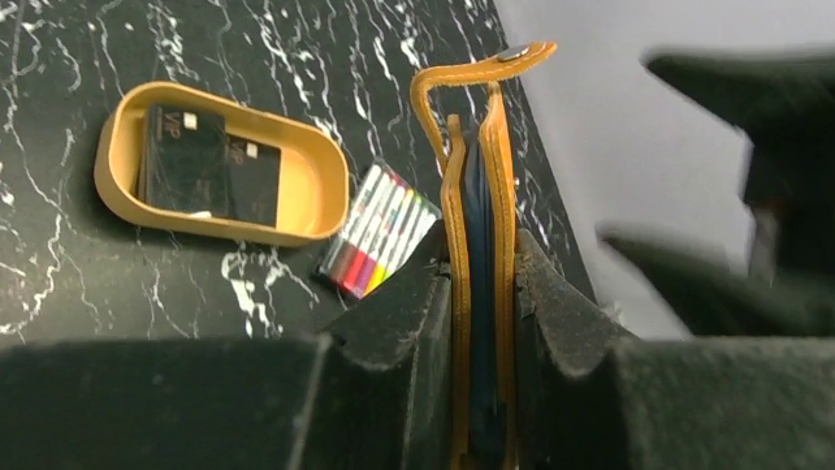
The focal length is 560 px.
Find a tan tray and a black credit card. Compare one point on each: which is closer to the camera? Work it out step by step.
Tan tray: at (314, 190), depth ≈ 52.1 cm
Black credit card: at (187, 143), depth ≈ 42.3 cm
Compare the depths: 42.3 < 52.1
Answer: black credit card
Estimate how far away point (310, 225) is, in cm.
50.6
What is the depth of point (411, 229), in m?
0.593
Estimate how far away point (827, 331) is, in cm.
19.2
